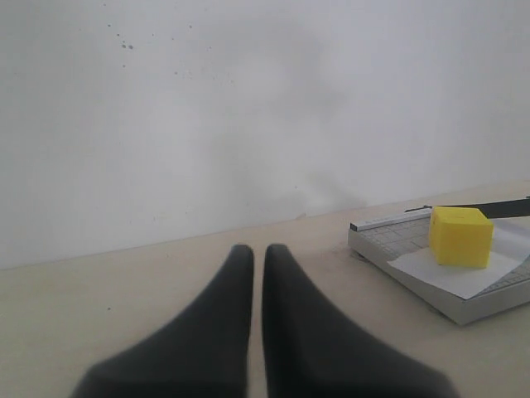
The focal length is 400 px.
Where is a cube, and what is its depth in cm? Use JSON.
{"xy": [460, 231], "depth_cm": 51.6}
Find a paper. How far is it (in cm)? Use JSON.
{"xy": [464, 282], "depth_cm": 49.1}
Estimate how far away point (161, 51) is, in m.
0.606
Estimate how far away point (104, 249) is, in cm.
67.0
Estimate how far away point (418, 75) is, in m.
0.780
